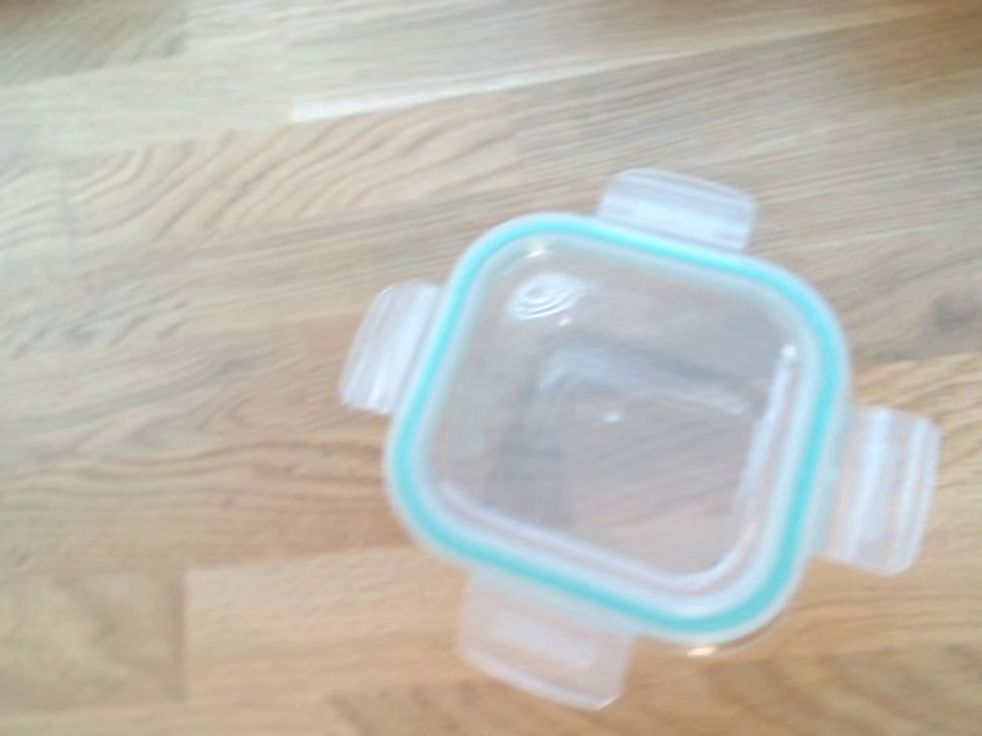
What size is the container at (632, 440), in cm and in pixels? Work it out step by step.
Real size ≈ 17.5 cm
Opposite edges: (414, 533), (841, 332)
Size in the image = √((841 - 414)² + (533 - 332)²) = 472 px
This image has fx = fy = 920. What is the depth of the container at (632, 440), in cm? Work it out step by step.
Distance from the camera = focal length · real size / size in the image = 920 · 17.5 / 472 = 34.1 cm
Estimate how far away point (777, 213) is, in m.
0.364
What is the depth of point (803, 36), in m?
0.390
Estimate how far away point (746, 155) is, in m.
0.375
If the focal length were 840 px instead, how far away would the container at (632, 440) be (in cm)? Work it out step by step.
Distance from the camera = focal length · real size / size in the image = 840 · 17.5 / 472 = 31.1 cm
